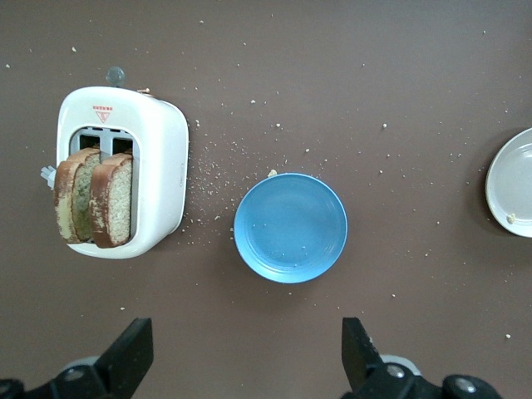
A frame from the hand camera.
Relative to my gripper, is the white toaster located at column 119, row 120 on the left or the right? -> Left
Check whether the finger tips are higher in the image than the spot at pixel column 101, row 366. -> Yes
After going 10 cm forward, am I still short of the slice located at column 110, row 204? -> Yes
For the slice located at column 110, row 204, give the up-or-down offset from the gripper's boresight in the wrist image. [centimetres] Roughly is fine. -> Up 4 cm
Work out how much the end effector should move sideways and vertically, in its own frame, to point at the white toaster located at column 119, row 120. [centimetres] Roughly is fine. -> Left 17 cm and up 14 cm
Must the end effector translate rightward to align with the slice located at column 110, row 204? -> No
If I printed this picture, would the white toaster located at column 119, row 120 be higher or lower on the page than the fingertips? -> Higher
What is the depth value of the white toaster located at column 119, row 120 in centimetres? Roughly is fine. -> 39 cm
